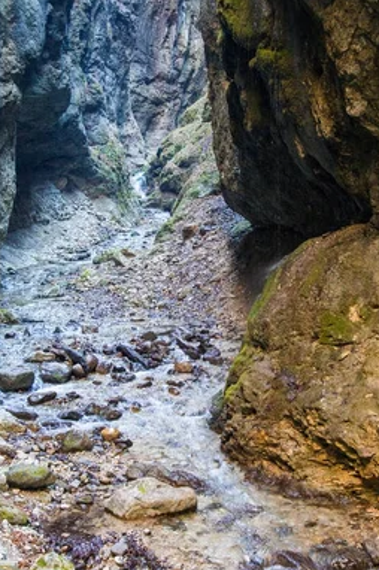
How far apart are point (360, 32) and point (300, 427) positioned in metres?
4.42

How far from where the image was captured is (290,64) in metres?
8.76

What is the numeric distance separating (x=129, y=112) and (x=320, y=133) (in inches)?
1470

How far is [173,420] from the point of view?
28.3 ft

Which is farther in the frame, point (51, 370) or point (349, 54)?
point (51, 370)

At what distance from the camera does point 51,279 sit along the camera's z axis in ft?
66.0

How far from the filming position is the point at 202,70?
4984 cm

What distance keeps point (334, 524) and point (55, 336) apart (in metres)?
8.33

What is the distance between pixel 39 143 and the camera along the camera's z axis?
86.8ft

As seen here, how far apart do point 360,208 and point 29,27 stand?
16273mm

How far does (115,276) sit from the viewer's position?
19.4 metres

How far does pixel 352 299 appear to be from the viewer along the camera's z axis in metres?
7.25

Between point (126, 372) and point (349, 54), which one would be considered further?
point (126, 372)

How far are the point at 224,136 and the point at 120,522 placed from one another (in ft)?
34.6

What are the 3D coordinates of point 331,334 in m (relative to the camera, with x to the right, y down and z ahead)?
(1.62, 0.57, 7.21)

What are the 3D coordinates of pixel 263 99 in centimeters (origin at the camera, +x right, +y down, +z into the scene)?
(128, -324, 1084)

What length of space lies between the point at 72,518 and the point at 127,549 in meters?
0.79

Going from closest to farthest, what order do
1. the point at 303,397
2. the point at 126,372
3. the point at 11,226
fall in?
1. the point at 303,397
2. the point at 126,372
3. the point at 11,226

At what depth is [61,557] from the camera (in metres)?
5.06

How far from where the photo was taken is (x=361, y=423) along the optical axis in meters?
6.30

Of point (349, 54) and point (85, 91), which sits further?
point (85, 91)

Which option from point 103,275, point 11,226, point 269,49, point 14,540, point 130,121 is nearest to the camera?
point 14,540

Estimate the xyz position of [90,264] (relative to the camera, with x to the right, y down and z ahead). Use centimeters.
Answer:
(-352, -72, 2207)
